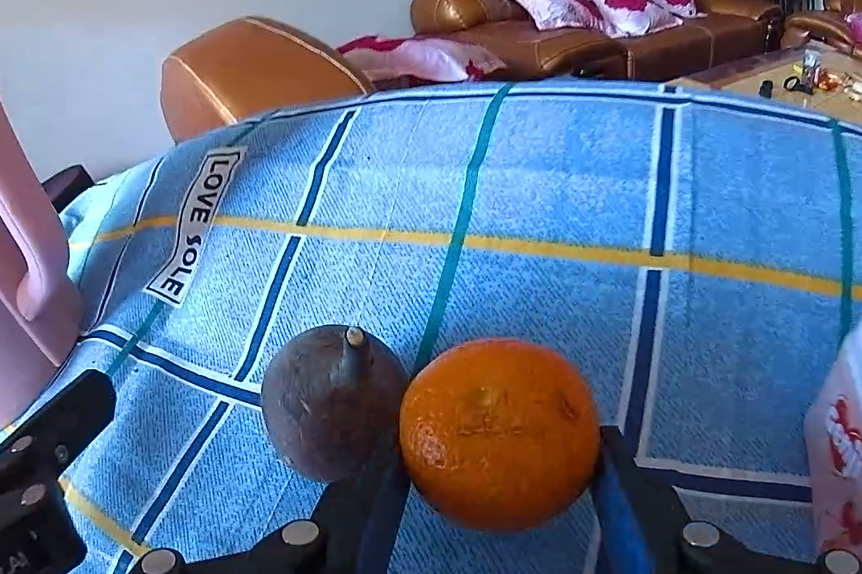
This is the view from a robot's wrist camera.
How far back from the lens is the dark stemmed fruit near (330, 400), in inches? 5.1 inches
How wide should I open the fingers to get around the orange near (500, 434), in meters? 0.043 meters
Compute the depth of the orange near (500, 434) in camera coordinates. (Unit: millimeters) 96 millimeters
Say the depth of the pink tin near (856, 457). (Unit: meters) 0.099 meters
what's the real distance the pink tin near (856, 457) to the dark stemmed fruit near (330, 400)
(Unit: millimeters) 144 millimeters
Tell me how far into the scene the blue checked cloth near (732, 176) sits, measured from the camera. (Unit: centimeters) 17.5 centimeters
